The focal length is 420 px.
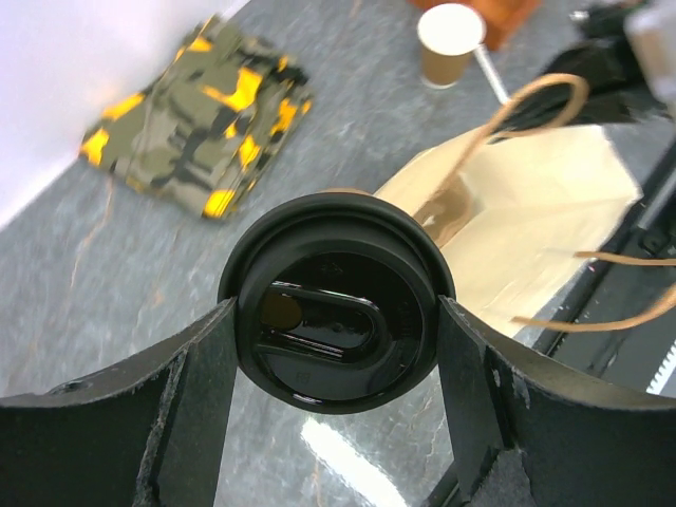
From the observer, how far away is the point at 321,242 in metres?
0.131

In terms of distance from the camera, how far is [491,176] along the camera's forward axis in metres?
0.461

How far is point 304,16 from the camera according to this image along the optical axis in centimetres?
71.1

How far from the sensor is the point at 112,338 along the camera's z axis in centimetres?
56.5

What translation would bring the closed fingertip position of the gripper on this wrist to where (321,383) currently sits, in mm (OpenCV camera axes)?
(-7, 29, 3)

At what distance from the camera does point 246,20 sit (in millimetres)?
713

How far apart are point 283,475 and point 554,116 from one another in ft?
1.590

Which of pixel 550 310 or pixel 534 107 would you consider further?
pixel 550 310

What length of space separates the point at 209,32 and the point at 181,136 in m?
0.177

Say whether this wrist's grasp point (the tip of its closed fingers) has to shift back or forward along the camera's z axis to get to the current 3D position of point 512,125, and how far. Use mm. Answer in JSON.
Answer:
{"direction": "forward", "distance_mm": 154}

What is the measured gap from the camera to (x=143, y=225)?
61.0cm

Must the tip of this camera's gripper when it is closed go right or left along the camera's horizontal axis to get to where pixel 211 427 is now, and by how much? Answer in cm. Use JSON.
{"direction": "left", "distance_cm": 3.2}

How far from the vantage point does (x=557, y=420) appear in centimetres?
6.1

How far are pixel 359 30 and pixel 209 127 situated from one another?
0.311 metres

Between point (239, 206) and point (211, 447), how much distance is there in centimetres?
53.6

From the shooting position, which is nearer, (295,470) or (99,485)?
(99,485)

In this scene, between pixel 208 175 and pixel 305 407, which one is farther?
pixel 208 175

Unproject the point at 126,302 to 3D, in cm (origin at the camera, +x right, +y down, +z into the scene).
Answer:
(-30.6, 6.7, 57.8)

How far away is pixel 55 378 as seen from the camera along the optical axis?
0.552m

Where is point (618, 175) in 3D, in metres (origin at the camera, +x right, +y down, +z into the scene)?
(0.218, -0.063, 0.326)

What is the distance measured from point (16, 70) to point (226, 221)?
31.6cm

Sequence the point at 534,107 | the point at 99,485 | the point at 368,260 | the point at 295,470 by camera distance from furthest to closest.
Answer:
the point at 295,470 → the point at 534,107 → the point at 368,260 → the point at 99,485

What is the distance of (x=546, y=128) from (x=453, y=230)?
254 mm

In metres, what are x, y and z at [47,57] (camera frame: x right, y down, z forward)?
(-0.388, -0.258, 0.535)

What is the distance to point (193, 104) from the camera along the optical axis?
2.030 ft

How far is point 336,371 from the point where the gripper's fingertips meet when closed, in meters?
0.023

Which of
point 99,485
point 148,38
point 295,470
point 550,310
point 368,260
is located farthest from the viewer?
point 148,38
